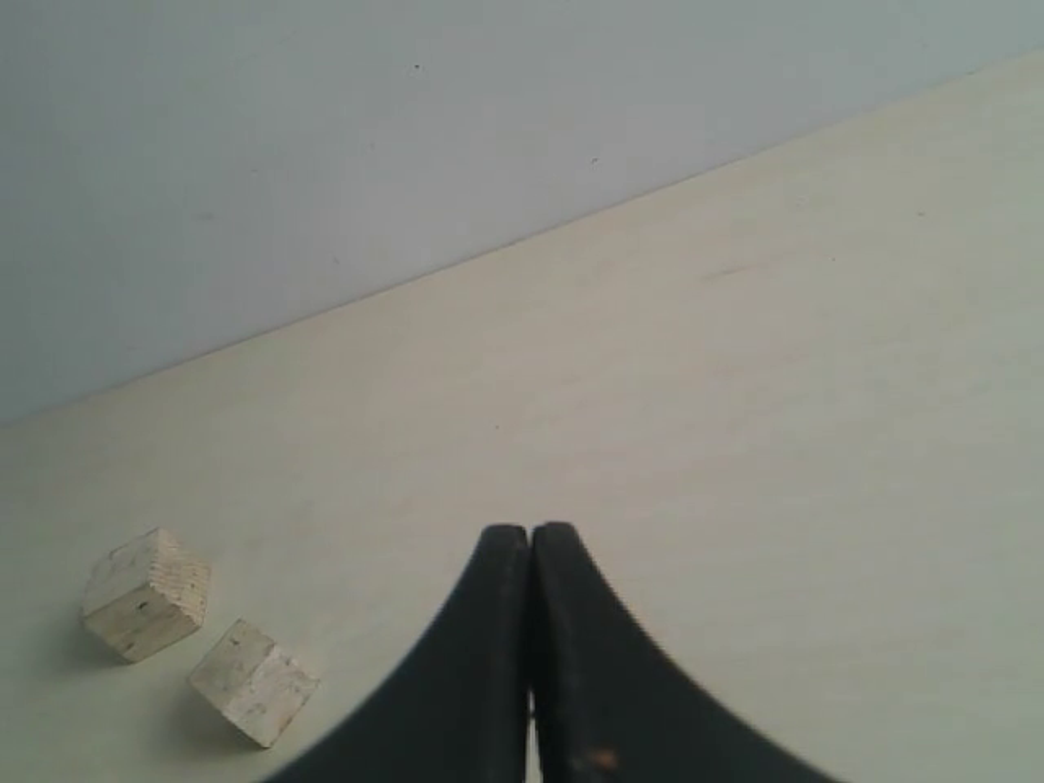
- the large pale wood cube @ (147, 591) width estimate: 6.9 centimeters
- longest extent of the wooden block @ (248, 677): 5.2 centimeters
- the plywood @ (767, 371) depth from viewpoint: 44.1 centimeters
